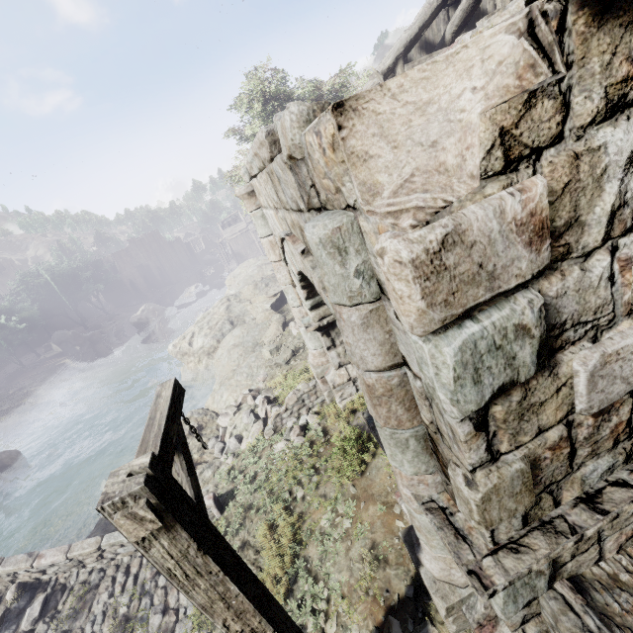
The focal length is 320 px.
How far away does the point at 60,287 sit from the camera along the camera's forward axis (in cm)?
4825

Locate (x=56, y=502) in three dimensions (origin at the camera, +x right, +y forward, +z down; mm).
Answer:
(-12003, 14633, 8620)

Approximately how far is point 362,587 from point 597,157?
240 inches

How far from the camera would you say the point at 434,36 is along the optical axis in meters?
15.6

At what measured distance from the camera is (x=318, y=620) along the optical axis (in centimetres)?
504

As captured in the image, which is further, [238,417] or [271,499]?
[238,417]

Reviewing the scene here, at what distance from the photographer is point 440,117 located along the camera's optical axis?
157 centimetres

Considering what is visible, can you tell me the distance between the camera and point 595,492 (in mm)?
2668

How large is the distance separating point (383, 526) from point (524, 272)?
17.7 ft

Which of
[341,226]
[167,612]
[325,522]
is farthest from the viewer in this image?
[167,612]

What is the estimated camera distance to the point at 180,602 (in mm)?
6887

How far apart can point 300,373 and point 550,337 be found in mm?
9623

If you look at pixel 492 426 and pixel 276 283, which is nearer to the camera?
pixel 492 426

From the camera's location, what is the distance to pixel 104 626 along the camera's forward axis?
266 inches

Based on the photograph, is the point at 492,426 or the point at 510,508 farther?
the point at 510,508

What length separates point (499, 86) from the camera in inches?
55.4

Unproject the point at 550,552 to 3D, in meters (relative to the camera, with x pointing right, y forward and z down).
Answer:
(1.81, 2.45, 1.82)

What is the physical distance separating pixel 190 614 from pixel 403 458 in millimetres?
6764

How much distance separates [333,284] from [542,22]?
1653mm

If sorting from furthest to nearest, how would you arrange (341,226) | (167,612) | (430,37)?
(430,37) → (167,612) → (341,226)

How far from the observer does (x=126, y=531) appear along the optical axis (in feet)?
5.94

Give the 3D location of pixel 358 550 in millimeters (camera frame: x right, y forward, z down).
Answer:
(719, 5410, 3998)

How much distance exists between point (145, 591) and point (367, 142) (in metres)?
10.00
